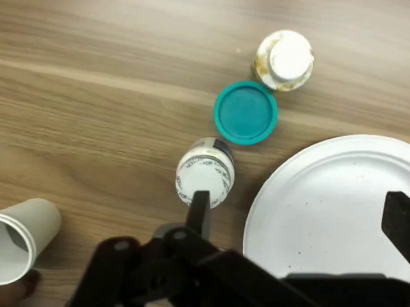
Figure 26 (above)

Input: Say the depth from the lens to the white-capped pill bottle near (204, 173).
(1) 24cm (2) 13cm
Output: 1
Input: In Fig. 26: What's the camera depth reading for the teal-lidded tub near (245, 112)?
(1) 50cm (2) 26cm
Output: 2
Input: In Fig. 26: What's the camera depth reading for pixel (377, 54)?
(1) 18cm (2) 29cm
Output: 2
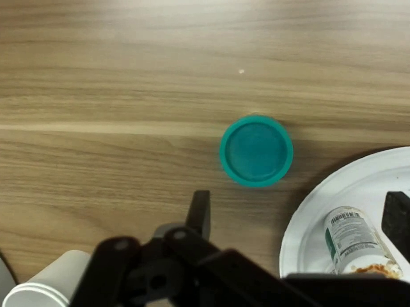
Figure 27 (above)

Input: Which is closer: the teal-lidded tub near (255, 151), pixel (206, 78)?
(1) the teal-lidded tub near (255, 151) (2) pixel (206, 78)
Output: 1
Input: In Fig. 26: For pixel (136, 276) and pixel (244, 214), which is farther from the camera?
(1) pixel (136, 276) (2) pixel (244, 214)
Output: 2
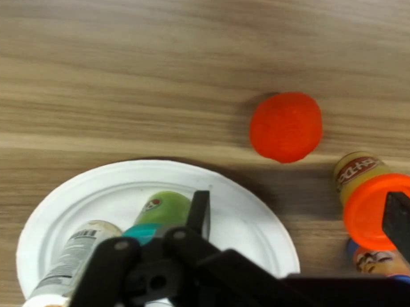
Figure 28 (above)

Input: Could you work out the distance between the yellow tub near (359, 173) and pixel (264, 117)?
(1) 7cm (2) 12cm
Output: 1
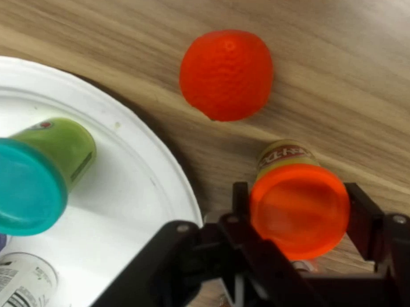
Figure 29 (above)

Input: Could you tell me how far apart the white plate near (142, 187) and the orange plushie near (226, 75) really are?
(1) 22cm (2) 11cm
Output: 2
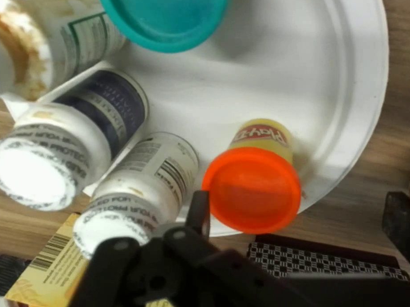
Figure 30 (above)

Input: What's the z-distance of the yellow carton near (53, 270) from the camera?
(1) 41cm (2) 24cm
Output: 2
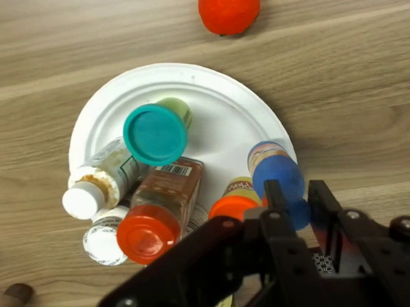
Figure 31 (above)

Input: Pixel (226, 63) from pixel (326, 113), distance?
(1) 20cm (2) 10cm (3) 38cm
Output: 2
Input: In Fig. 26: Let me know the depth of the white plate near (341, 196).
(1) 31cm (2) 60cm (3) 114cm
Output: 1
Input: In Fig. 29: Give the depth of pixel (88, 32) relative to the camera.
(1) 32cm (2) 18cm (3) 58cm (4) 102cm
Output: 2
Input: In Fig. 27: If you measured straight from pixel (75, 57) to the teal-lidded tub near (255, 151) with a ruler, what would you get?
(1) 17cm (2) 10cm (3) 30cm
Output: 1
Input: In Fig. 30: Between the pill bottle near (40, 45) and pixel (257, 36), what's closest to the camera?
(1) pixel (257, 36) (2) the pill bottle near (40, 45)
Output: 2
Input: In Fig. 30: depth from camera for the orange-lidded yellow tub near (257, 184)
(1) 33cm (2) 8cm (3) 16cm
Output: 3
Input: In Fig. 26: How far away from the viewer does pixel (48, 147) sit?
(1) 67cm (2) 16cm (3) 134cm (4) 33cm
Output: 4
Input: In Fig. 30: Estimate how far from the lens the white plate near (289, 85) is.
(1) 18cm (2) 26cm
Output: 1
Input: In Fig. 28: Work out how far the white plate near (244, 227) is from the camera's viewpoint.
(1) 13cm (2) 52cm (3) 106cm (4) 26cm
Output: 4
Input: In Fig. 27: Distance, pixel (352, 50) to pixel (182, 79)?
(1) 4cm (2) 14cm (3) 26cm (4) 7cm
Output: 2
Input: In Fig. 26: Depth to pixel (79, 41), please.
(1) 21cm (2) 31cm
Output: 2
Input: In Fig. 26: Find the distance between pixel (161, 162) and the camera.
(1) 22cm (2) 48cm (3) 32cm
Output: 3
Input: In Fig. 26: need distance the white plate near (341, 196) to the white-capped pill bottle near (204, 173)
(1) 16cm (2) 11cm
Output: 1
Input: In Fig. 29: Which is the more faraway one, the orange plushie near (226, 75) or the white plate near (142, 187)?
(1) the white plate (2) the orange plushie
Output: 1
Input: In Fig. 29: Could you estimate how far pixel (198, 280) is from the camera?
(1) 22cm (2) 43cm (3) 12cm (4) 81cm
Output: 3
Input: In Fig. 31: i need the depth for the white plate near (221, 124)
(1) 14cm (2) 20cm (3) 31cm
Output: 3
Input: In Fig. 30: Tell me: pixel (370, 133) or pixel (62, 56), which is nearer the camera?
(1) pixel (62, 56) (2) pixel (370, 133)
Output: 1
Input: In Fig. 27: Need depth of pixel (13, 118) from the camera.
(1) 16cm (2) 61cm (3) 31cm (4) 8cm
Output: 3
